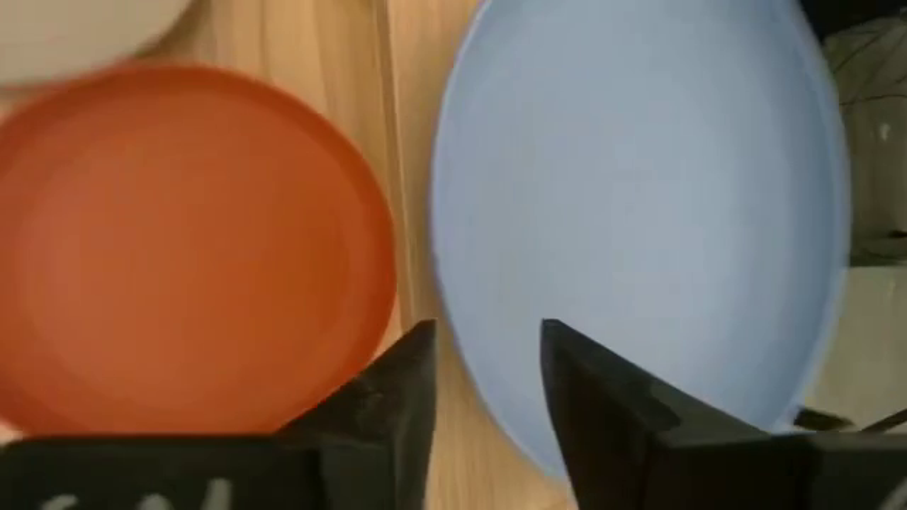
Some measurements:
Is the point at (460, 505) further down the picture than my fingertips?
Yes.
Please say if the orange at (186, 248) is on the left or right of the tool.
left
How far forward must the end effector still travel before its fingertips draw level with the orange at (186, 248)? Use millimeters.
128 mm ahead.
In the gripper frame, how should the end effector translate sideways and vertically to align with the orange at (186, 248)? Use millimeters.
You'd move 150 mm left and 24 mm down.
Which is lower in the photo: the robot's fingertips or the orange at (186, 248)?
In the photo, the robot's fingertips appear lower than the orange at (186, 248).
